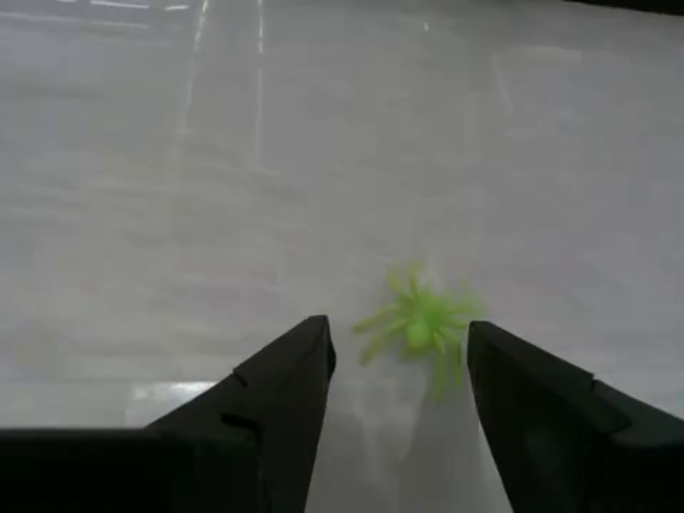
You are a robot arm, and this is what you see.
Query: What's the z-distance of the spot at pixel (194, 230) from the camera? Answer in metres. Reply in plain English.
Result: The spot at pixel (194, 230) sits 0.126 m from the camera.
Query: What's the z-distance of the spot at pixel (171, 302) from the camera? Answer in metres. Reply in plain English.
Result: The spot at pixel (171, 302) sits 0.117 m from the camera.
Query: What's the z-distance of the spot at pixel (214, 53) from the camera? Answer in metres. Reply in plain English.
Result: The spot at pixel (214, 53) sits 0.150 m from the camera.
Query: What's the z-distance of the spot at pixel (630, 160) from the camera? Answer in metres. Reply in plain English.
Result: The spot at pixel (630, 160) sits 0.151 m from the camera.
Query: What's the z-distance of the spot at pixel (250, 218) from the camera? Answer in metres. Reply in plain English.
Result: The spot at pixel (250, 218) sits 0.129 m from the camera.
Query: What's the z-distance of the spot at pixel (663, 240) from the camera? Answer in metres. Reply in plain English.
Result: The spot at pixel (663, 240) sits 0.139 m from the camera.
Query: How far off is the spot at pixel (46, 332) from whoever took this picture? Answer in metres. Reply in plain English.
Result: Along the camera's viewing axis, the spot at pixel (46, 332) is 0.111 m out.
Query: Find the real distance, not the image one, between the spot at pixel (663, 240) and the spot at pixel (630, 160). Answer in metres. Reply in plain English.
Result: The distance from the spot at pixel (663, 240) to the spot at pixel (630, 160) is 0.030 m.
